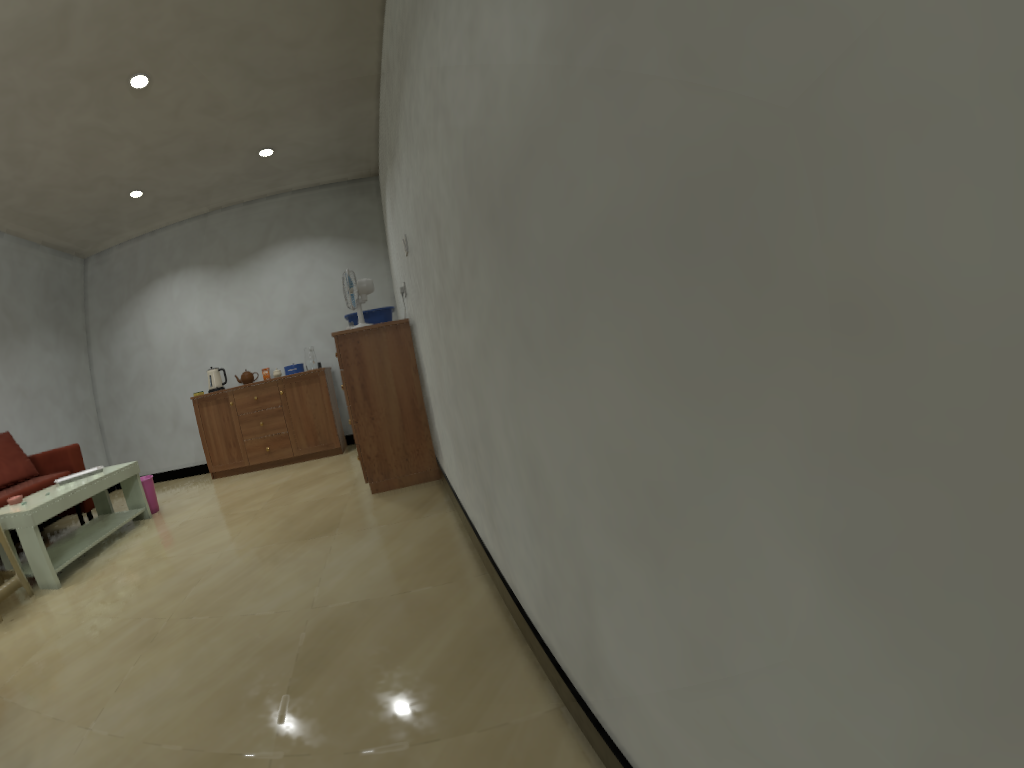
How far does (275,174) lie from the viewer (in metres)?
3.043

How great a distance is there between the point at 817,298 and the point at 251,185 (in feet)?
14.379

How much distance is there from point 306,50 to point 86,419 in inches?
167.43

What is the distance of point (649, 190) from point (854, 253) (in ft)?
0.454

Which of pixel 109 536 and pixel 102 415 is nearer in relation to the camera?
pixel 109 536

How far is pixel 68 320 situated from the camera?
2.458 meters

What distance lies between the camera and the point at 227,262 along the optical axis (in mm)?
3338

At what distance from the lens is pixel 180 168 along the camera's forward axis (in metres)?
2.264

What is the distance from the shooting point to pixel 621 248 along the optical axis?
0.267 m

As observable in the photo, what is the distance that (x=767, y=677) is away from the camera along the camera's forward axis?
17.5 centimetres

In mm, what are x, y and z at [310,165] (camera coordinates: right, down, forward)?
(-1884, -2043, 3113)

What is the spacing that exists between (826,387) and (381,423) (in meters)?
2.260

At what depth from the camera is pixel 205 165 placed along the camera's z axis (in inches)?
94.69

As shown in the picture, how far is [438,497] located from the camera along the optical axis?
2.024 metres

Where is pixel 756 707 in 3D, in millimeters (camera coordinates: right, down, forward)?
(168, 222, 181)

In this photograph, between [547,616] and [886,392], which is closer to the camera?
[886,392]

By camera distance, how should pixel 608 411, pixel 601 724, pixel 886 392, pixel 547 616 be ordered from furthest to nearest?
pixel 547 616, pixel 601 724, pixel 608 411, pixel 886 392

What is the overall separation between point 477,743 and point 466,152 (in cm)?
105.4

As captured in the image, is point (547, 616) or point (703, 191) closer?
point (703, 191)

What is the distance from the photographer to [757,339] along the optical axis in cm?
17.3

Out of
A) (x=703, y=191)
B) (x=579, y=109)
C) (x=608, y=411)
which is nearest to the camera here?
(x=703, y=191)

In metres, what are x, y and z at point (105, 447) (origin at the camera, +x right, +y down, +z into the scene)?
(-4.583, 0.716, 2.921)

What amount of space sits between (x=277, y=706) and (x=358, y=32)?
3.015 m
